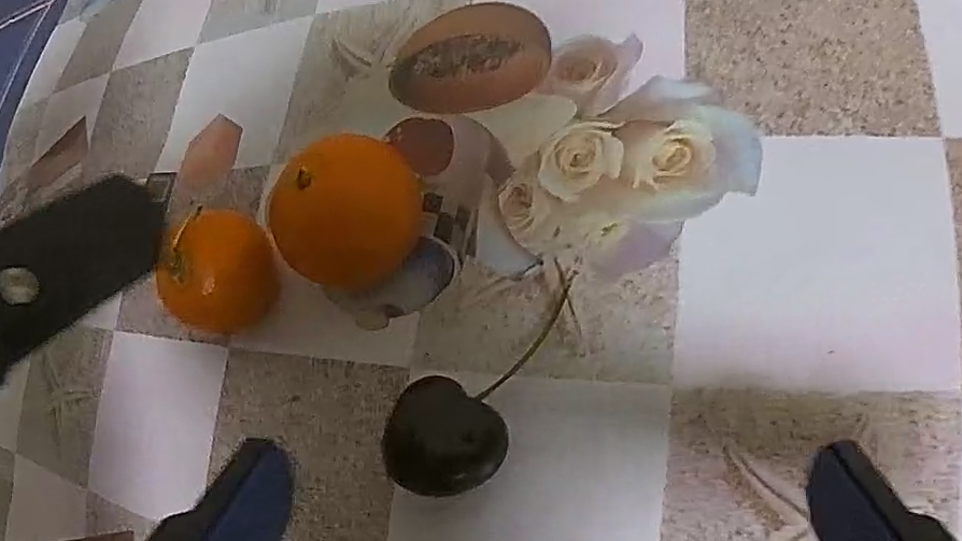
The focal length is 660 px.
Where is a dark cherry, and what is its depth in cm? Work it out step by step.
Location: (442, 443)
Edges: (393, 409), (489, 478)
Size in pixels = √((489 − 393)² + (478 − 409)²) = 118 px
Physical size ≈ 2.6 cm
Distance = focal length × physical size / size in pixels = 660 × 2.6 / 118 = 14.5 cm
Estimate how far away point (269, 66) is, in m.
0.221
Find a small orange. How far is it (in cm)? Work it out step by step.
Location: (347, 205)
Edges: (344, 134), (344, 288)
Size in pixels = 288 − 134 = 154 px
Physical size ≈ 3.8 cm
Distance = focal length × physical size / size in pixels = 660 × 3.8 / 154 = 16.3 cm
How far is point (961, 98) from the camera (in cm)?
14.0
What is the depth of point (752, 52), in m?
0.162
